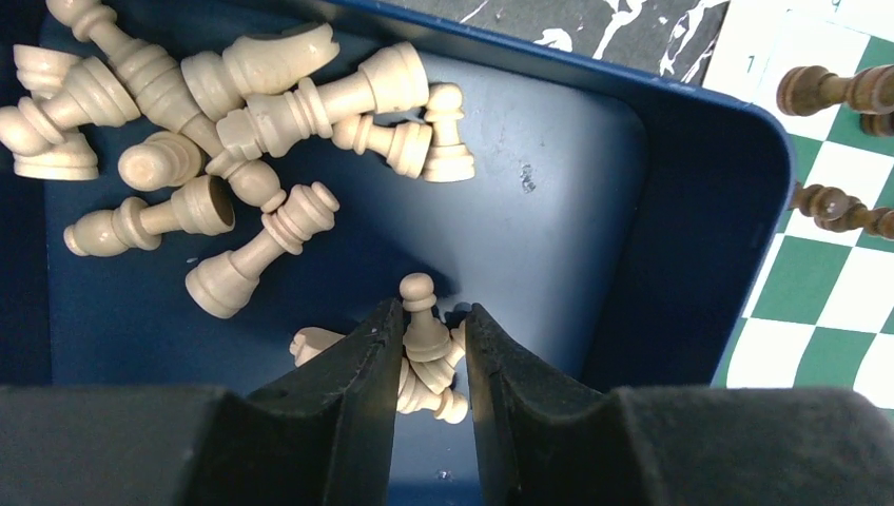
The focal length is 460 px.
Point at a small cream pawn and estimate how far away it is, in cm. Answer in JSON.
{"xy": [225, 278], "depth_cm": 13.0}
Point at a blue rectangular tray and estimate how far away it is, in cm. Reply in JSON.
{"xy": [603, 232], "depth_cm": 16.3}
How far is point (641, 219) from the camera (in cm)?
15.9
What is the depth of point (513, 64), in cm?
11.7
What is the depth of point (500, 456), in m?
0.074
